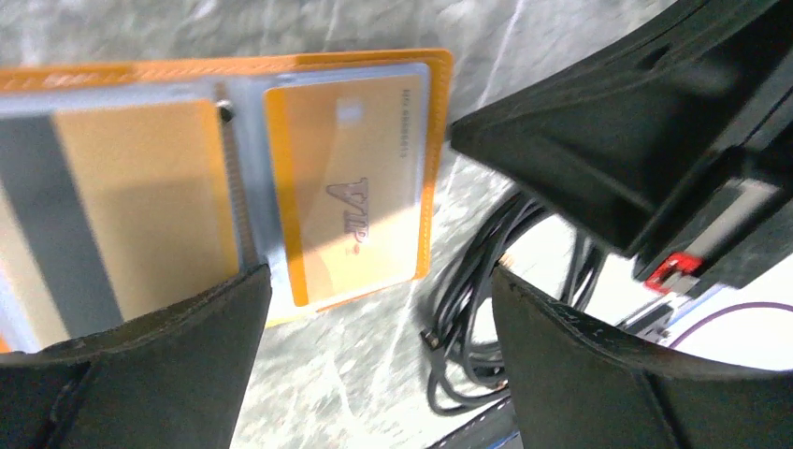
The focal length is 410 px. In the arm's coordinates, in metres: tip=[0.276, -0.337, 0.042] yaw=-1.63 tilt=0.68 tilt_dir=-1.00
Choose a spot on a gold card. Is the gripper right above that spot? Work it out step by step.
Gold card: pixel (351, 187)
Going straight down, the gripper lands at: (352, 248)
Offset right in the picture ≈ -0.001 m
Offset up in the picture ≈ 0.028 m
Picture right, in the arm's axes = (cos(yaw), sin(yaw)) = (cos(-1.63), sin(-1.63)) = (-0.059, -0.998)
Picture up, in the arm's axes = (-sin(yaw), cos(yaw)) = (0.998, -0.059)
Move = offset right * picture right + offset up * picture up = -0.001 * (-0.059, -0.998) + 0.028 * (0.998, -0.059) = (0.028, -0.001) m
Goal = tip + move = (0.276, -0.337) + (0.028, -0.001) = (0.304, -0.338) m
Length of the move = sqrt(0.028^2 + (-0.001)^2) = 0.028 m
Lined up (within 0.02 m)? 0.028 >= 0.02, so no
